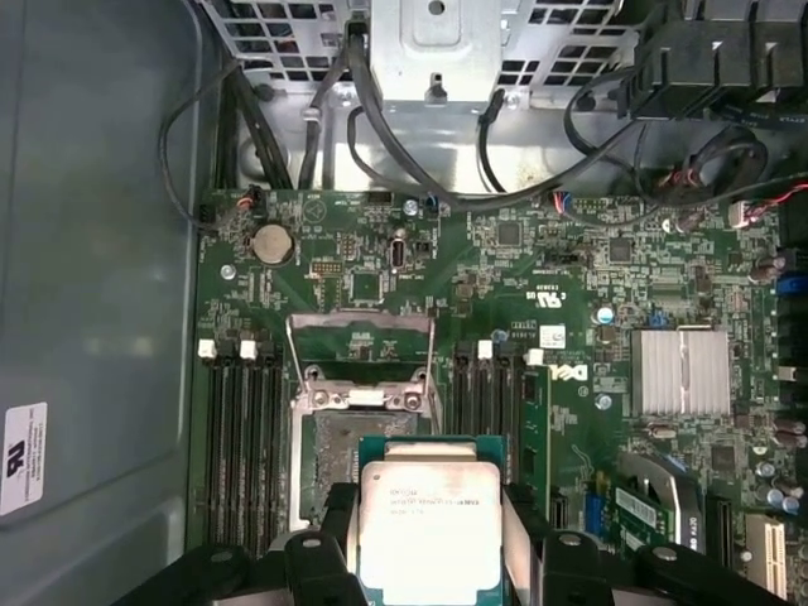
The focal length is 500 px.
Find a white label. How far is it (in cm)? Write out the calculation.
Position in the image: (22, 458)
Opposite edges: (20, 507), (25, 405)
Apparent size = √((25 − 20)² + (507 − 405)²) = 102 px
True size ≈ 3.0 cm
Depth = focal length × true size ÷ apparent size = 500 × 3.0 ÷ 102 = 14.7 cm
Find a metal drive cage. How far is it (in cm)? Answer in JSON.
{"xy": [436, 43], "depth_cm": 18.3}
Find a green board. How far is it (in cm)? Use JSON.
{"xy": [594, 291], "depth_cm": 25.9}
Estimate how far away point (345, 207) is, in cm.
26.3
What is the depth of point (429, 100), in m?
0.18
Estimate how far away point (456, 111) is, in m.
0.19
